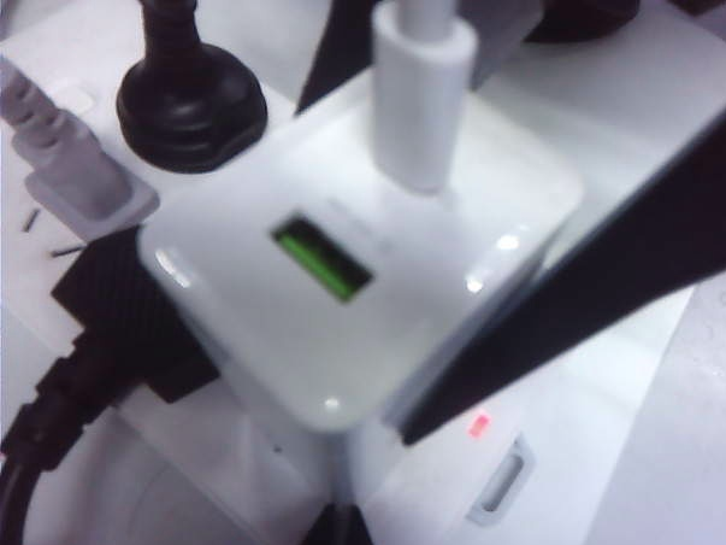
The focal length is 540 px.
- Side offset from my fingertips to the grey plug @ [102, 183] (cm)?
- Close to 6.9 centimeters to the left.
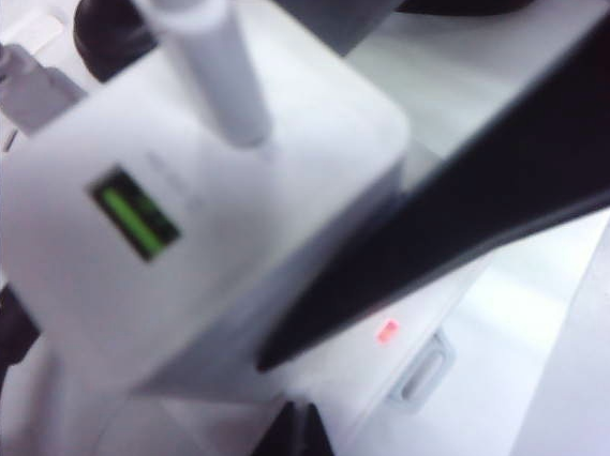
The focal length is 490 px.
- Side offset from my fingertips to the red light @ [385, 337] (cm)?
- Close to 1.9 centimeters to the right.
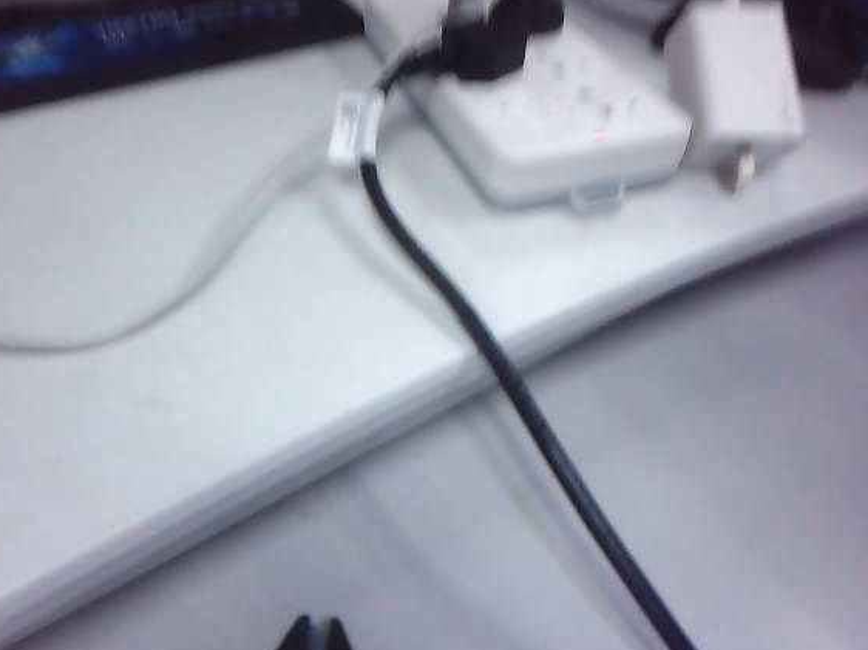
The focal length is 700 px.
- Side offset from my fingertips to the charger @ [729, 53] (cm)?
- Close to 15.5 centimeters to the right.
